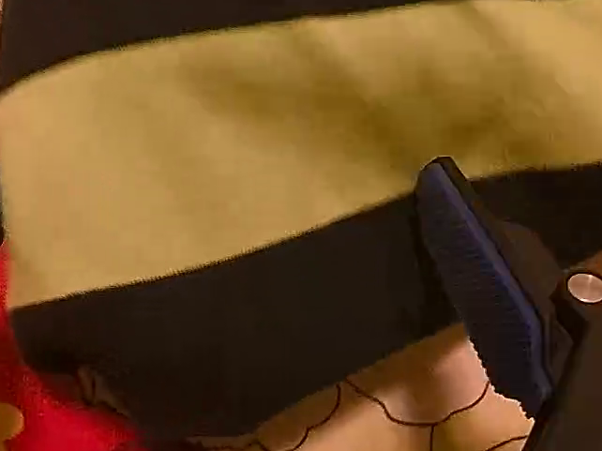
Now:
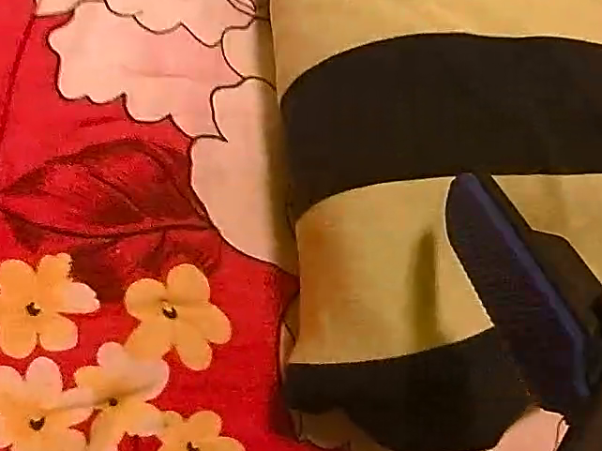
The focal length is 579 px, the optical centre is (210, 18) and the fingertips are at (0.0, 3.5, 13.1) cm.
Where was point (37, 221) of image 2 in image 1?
out of view
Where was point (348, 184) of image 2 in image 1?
[25, 72]
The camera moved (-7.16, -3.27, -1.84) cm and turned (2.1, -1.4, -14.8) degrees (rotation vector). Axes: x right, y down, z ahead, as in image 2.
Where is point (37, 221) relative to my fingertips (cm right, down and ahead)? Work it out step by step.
Same point in image 1: out of view, so can't triangulate
Depth: about 14.2 cm
Right of the camera: about -4.6 cm
Down from the camera: about 5.4 cm
From the fingertips = (right, down, depth) - fingertips = (-4.6, 5.4, 14.2) - (0.0, 3.5, 13.1) = (-4.6, 1.9, 1.1) cm
Between the fingers? no
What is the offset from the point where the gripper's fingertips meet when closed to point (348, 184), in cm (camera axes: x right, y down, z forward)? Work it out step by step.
Same point in image 1: (25, 72)
Lens distortion: small
With the camera's turn undone = (25, 72) rotated by (-2.1, 1.4, 14.8) degrees = (30, 46)
Shift in x = 30 - 348 = -318 px
Pixels from centre = 30 - 210 = -180 px
Depth = (focal length * move right - pixels from centre * move ahead) / shift = (579 * (-7.16) - (-180) * (-1.84)) / (-318) = (-4145.64 - 331.2) / (-318) = -4476.84 / (-318) = 14.1 cm
Right of the camera: about 3.5 cm
Down from the camera: about 4.2 cm
From the fingertips = (right, down, depth) - fingertips = (3.5, 4.2, 14.1) - (0.0, 3.5, 13.1) = (3.5, 0.7, 1.0) cm
Between the fingers? maybe
